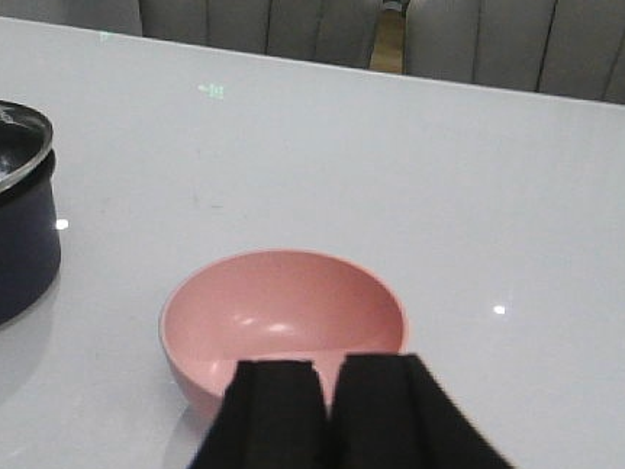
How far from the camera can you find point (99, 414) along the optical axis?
0.40 m

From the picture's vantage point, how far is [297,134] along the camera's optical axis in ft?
2.43

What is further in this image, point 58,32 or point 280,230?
point 58,32

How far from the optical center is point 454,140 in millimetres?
747

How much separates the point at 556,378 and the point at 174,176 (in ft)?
1.21

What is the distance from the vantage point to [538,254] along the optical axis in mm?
568

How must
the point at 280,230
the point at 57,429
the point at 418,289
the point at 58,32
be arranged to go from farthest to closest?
1. the point at 58,32
2. the point at 280,230
3. the point at 418,289
4. the point at 57,429

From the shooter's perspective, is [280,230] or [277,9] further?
[277,9]

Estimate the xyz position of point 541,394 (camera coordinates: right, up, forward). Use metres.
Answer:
(0.139, -0.096, 0.437)

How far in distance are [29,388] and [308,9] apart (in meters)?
1.08

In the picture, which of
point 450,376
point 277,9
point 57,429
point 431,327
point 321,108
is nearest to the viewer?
point 57,429

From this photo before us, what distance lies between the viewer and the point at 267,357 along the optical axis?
43.2 cm

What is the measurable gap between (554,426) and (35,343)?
0.32 metres

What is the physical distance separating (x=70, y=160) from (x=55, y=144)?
0.04 m

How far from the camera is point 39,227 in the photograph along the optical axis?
46.5 cm

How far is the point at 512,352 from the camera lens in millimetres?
468

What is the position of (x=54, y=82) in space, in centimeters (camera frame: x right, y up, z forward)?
(-30.0, 17.7, 82.8)

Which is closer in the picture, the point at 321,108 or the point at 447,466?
the point at 447,466

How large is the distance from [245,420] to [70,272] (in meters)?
0.45

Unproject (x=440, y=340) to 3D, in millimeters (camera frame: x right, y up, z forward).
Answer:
(84, -69, 472)

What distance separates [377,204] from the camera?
24.60 inches

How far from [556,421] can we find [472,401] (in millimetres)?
48

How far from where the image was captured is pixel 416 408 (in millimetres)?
95
